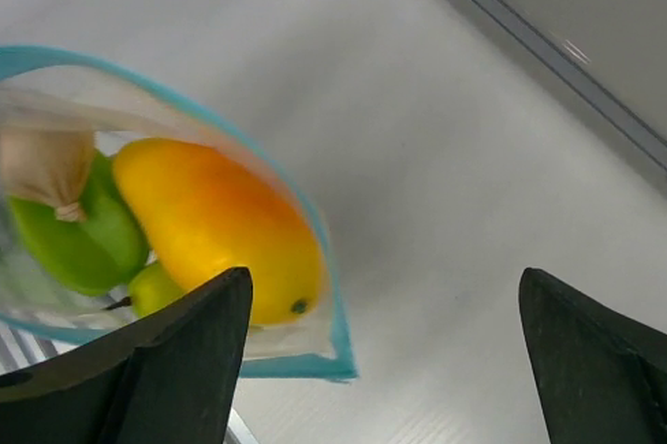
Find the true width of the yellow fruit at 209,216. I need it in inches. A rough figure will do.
2 in
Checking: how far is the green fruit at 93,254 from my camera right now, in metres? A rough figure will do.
0.21 m
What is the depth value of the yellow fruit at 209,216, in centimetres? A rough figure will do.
21 cm
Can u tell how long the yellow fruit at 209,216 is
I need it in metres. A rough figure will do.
0.10 m
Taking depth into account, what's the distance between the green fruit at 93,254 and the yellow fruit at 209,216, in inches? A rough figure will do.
2 in
